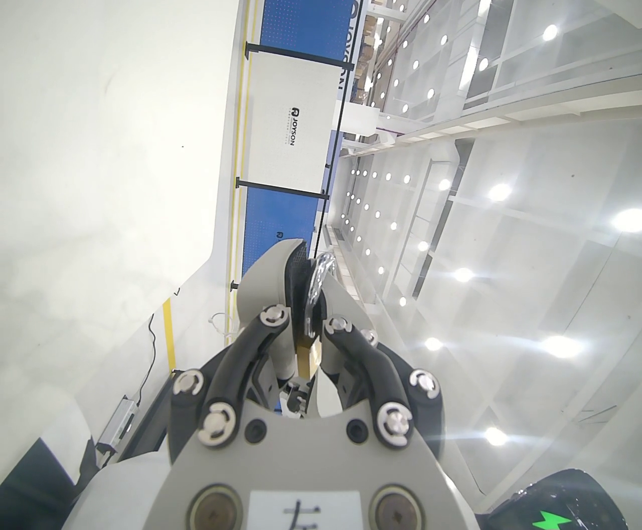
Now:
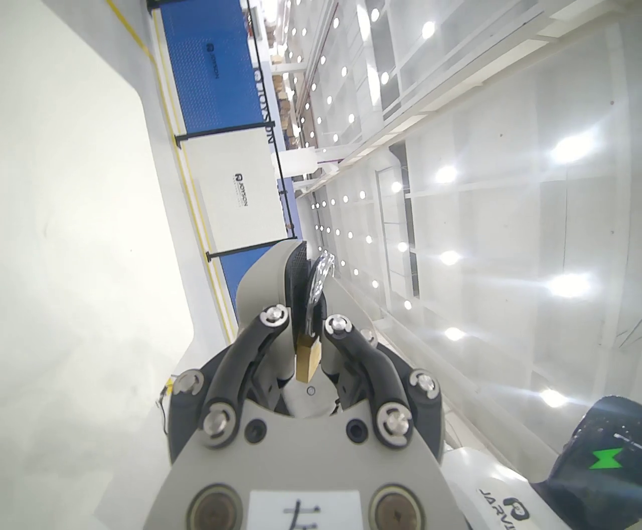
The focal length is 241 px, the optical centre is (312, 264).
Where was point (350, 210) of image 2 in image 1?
[388, 190]
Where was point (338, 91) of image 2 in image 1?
[428, 59]
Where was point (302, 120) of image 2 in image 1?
[378, 76]
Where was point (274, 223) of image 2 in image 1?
[312, 174]
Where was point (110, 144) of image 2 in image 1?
[199, 21]
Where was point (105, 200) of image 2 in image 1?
[176, 82]
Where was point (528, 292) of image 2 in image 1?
[521, 337]
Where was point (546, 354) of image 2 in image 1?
[508, 397]
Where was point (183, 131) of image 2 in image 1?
[256, 41]
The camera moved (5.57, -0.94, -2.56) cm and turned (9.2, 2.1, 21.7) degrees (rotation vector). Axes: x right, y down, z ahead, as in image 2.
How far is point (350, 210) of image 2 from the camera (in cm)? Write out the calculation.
In image 1: (388, 190)
Lens distortion: small
Without the rotation = (388, 190) rotated by (-9.2, -2.1, -21.7) degrees = (352, 211)
Disparity in x = 352 - 350 = 2 px, too small to triangulate
Estimated depth: about 996.9 cm
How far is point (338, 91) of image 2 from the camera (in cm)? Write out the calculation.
In image 1: (428, 59)
Lens distortion: too large to triangulate
Estimated depth: about 836.4 cm
